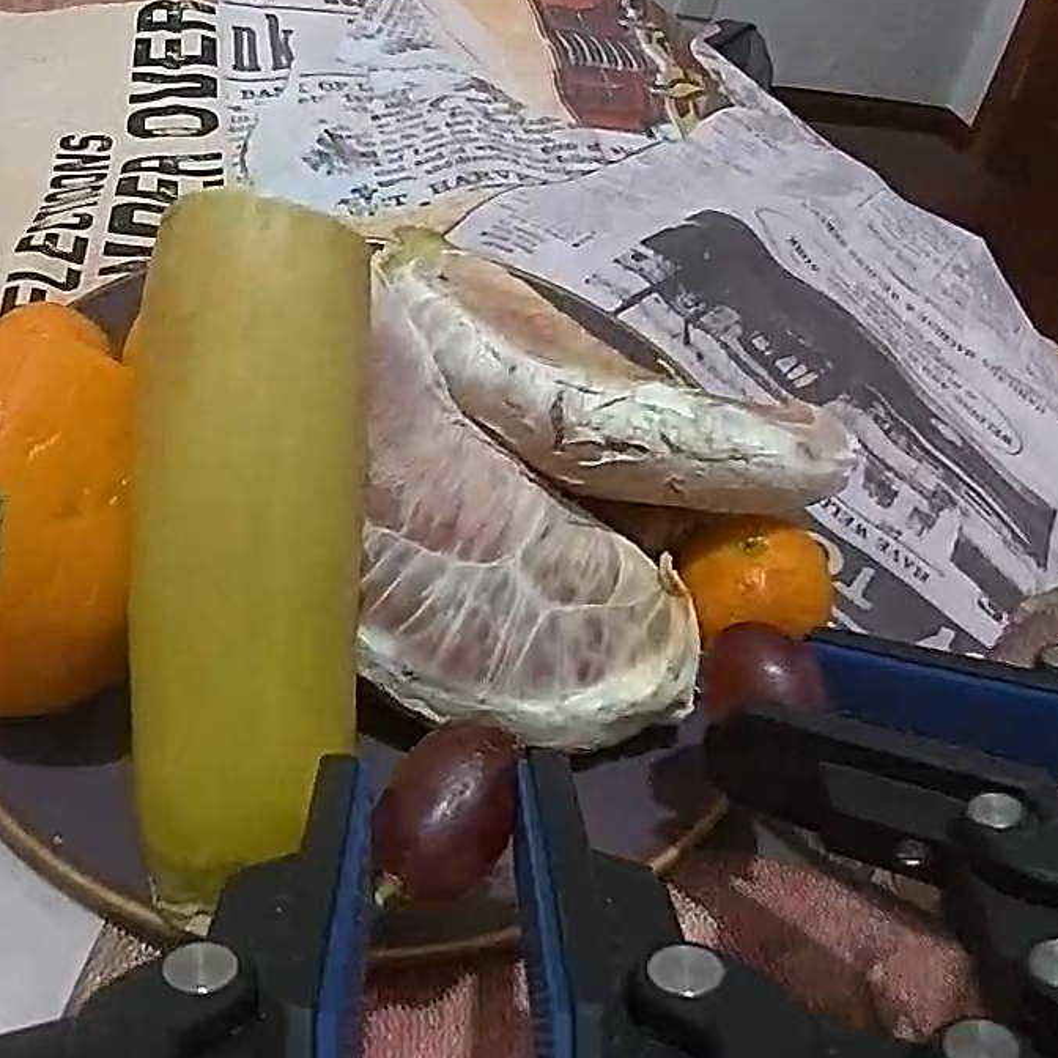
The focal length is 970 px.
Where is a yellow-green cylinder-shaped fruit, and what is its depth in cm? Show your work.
Location: (246, 487)
Endpoints: (132, 548), (359, 554)
Size in the image = sqrt((359 - 132)**2 + (554 - 548)**2) = 227 px
True size ~ 3.3 cm
Depth = focal length * true size / size in the image = 970 * 3.3 / 227 = 14.1 cm
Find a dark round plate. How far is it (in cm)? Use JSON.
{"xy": [54, 786], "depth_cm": 15.5}
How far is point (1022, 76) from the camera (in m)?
1.76
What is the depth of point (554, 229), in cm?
30.3
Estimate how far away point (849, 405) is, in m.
0.27
